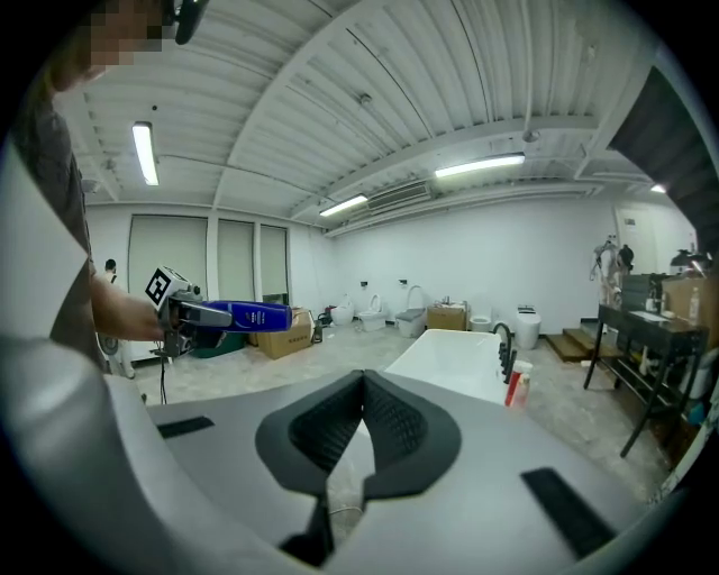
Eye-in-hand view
Input: Estimate the camera's range to the surface at 217,231. Use a full sentence.
Output: Measured from the camera, the surface at 217,231 is 2.8 metres away.
Input: I wonder if the bottle at 243,315 is further away from the camera than the surface at 403,284. True or false? Don't guess: give "can't see it" if it isn't shown.
Output: false
Input: Estimate the distance between the camera and the surface at 427,357. Use a full sentence.
Output: The depth of the surface at 427,357 is 1.6 metres.
Input: Point to the bathtub. Don't guess: give "can't see it" if it isn't shown.
Output: 456,361
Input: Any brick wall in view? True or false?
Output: false
